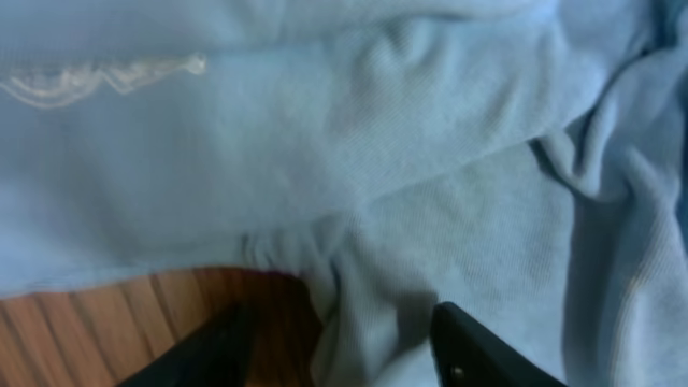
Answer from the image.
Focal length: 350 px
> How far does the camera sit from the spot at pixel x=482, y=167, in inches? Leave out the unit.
3.8
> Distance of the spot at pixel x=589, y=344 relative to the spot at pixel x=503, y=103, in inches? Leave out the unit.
3.2
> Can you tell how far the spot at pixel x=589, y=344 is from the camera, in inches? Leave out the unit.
4.3
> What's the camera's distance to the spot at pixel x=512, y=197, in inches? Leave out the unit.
3.9
